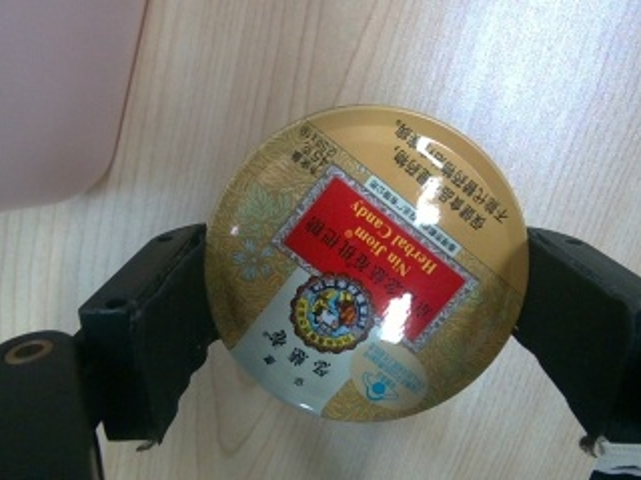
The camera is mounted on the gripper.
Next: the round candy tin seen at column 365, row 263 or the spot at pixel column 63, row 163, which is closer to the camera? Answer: the round candy tin seen at column 365, row 263
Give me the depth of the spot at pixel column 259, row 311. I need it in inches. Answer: 4 in
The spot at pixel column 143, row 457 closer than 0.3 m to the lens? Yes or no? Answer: yes
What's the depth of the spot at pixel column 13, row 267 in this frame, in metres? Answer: 0.15 m
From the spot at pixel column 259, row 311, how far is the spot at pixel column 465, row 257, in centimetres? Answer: 4 cm
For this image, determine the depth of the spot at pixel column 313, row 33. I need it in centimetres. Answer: 13 cm
